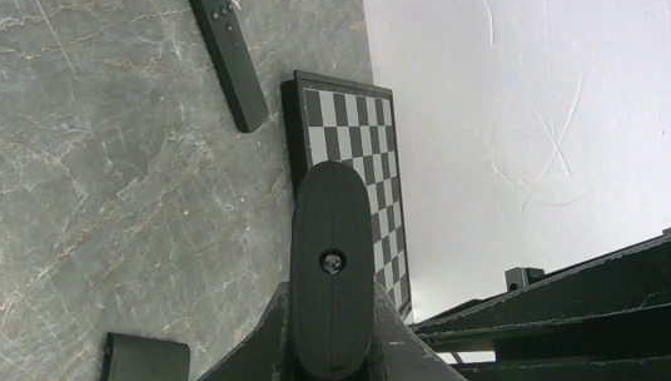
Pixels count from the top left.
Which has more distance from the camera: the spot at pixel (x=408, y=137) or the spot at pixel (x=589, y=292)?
The more distant is the spot at pixel (x=408, y=137).
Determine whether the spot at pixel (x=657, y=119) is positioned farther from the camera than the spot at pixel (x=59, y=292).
Yes
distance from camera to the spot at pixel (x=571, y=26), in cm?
70.9 centimeters or so.
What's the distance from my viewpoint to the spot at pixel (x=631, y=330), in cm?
17.2 centimeters, roughly.
